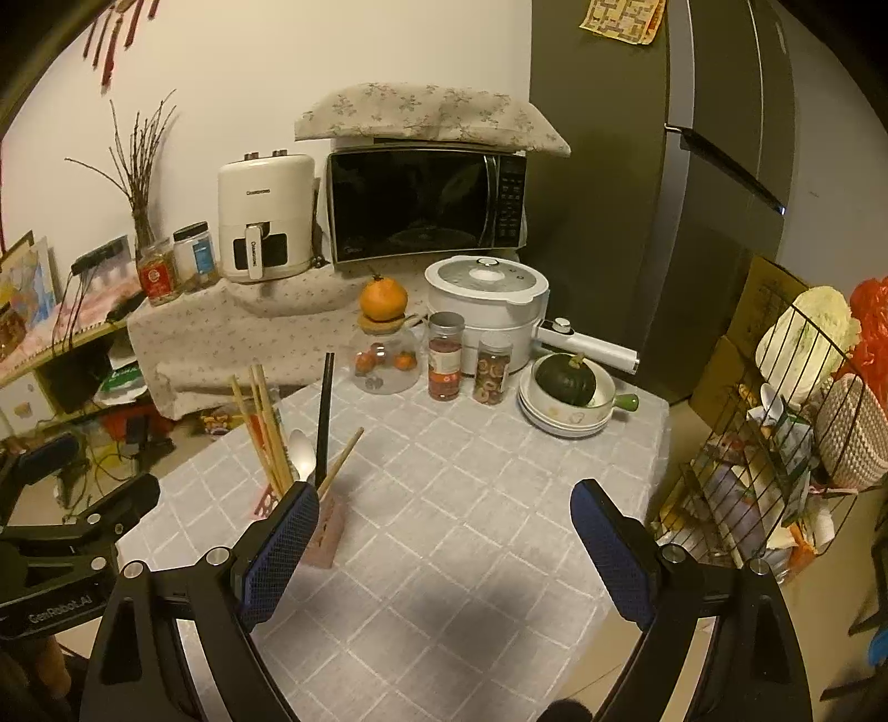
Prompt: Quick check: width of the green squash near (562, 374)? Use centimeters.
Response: roughly 9.9 cm

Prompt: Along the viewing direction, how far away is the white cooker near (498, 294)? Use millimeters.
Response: roughly 547 mm

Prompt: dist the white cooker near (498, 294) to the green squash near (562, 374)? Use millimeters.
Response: roughly 168 mm

